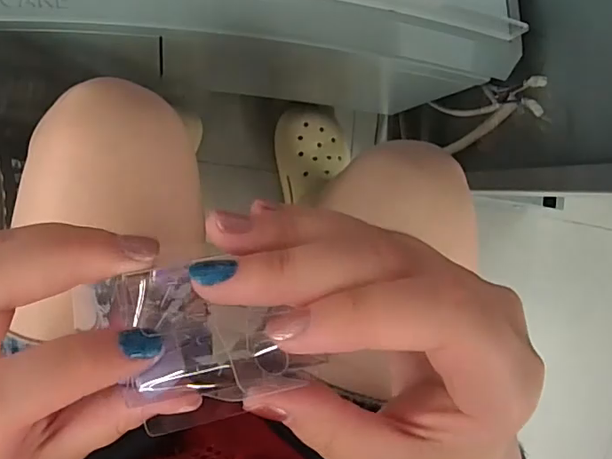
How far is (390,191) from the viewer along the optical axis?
13.87 inches

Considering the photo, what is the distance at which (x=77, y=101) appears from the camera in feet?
1.05

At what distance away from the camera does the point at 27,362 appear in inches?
4.42

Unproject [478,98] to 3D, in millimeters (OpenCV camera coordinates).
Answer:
(226, -162, 658)

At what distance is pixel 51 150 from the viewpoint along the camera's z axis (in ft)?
1.03

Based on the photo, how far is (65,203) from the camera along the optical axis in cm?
30.1

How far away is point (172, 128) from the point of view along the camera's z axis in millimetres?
351

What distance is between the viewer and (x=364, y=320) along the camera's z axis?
12.8 centimetres

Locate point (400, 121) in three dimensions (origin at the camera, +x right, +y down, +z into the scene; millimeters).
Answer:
(162, -176, 893)

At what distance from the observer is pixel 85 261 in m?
0.13

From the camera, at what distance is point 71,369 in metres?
0.12
